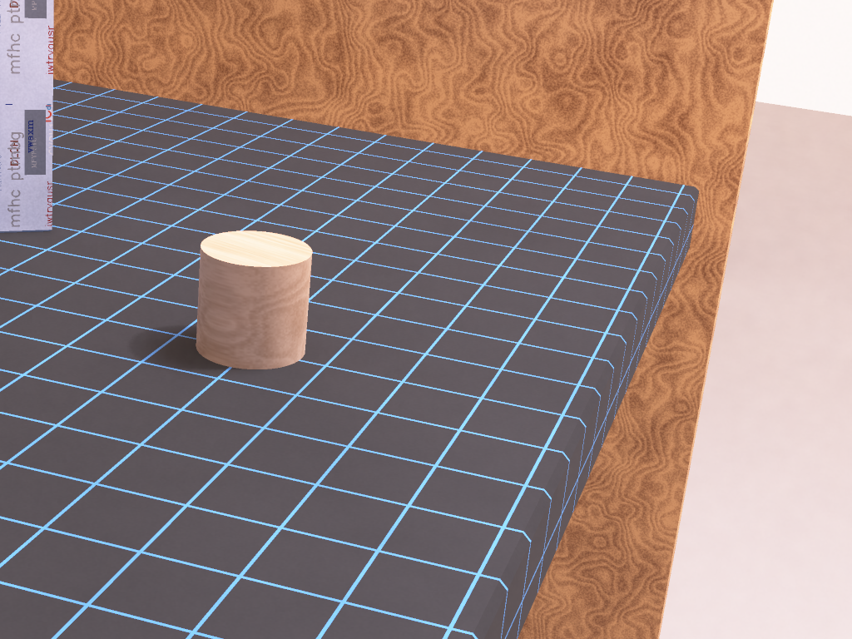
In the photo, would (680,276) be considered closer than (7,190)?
No

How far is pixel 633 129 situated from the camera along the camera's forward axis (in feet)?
2.53

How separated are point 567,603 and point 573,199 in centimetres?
35.3

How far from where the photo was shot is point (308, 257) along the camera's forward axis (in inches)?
15.90

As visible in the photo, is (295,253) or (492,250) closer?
(295,253)

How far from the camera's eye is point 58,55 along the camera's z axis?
85.3cm

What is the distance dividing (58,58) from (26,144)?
39.3 cm

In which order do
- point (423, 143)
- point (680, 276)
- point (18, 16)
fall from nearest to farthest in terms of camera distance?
point (18, 16), point (423, 143), point (680, 276)

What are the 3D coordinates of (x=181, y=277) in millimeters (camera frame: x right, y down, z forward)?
(-77, -13, 466)

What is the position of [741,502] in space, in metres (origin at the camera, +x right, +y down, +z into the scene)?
(0.437, 0.253, 2.035)

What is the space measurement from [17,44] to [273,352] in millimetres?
146

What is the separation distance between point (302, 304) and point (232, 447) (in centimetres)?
6.1

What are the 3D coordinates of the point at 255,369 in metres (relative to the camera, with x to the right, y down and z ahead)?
(-0.047, 0.014, 0.404)

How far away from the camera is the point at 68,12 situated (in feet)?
2.76

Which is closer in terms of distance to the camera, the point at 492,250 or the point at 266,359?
the point at 266,359

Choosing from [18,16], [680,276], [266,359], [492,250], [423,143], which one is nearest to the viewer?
[266,359]

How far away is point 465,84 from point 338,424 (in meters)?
0.44

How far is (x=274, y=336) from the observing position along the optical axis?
1.319 feet

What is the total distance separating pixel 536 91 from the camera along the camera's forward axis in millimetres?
780

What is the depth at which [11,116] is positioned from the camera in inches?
18.73

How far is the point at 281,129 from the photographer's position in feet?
2.16

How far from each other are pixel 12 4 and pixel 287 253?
5.33 inches

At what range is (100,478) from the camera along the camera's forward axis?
33.7 cm
